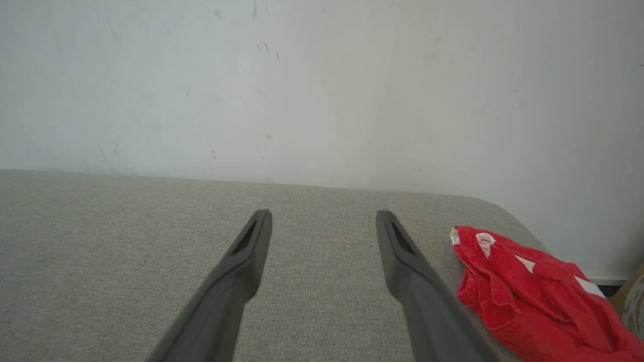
Between the surface at [117, 167] and the surface at [478, 69], the greater distance from the camera belongs to the surface at [117, 167].
The surface at [187, 96] lies at roughly 20.9 inches from the camera.
The surface at [34, 270] appears at a camera distance of 10.5 inches.
From the viewpoint, the surface at [574, 187] is farther than the surface at [502, 254] by approximately 11.9 inches.
From the lens, the surface at [284, 129] is about 21.7 inches away.
